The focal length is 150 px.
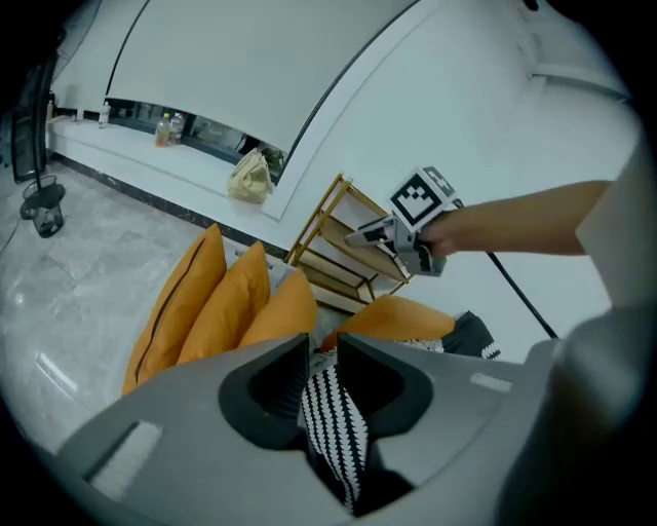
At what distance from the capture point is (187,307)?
0.271 meters

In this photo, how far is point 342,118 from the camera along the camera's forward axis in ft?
1.920

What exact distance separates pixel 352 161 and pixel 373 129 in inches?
7.80

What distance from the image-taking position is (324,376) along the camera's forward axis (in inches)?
18.21

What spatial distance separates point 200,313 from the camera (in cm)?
29.1

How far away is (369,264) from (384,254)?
1.084ft

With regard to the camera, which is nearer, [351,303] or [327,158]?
[327,158]

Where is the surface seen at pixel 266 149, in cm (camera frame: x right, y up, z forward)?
(-40.9, 76.9, 89.1)

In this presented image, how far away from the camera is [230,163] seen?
84.1cm

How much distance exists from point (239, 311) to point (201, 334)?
10.9cm

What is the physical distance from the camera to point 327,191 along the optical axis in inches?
30.95

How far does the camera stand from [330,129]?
614mm

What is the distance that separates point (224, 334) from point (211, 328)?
0.097 feet

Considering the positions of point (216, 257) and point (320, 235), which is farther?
point (320, 235)

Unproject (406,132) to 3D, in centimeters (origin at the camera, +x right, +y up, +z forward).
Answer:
(42.6, 68.8, 62.7)

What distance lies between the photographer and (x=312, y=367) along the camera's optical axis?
52.9 cm

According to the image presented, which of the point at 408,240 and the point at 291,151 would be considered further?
the point at 291,151

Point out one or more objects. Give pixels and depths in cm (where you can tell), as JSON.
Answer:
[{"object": "cloth bag", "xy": [249, 177], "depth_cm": 61.8}, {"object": "striped pillow", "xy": [333, 421]}]
